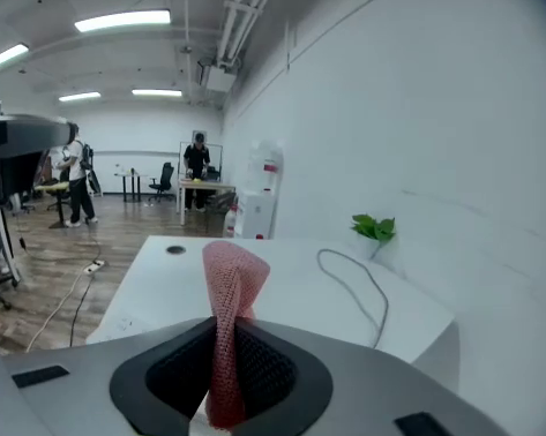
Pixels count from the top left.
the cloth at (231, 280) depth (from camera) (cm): 10.6
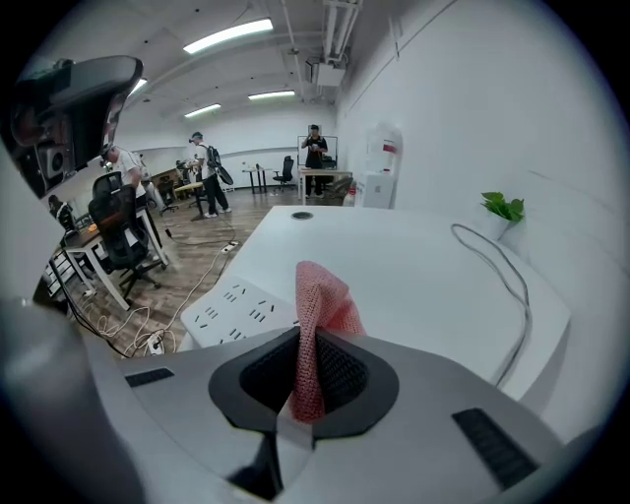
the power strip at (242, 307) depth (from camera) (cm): 13.8
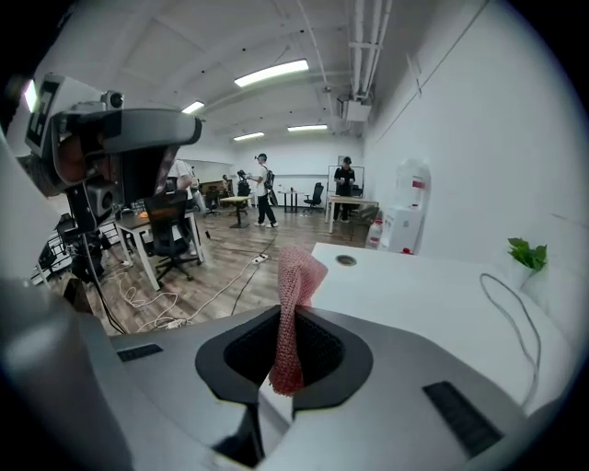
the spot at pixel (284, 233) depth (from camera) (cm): 303.0
